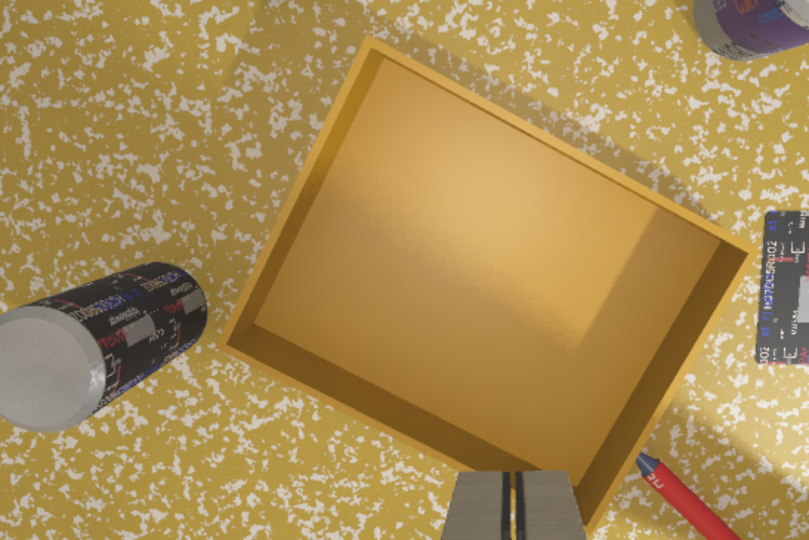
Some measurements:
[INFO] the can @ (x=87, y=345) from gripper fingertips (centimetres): 23.8
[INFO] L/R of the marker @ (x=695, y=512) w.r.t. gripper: right
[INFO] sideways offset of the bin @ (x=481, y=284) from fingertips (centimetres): left 1.6
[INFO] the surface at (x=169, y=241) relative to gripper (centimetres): left 18.7, up 1.2, forward 30.0
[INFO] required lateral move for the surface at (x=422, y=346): left
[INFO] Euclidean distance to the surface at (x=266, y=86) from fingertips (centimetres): 34.3
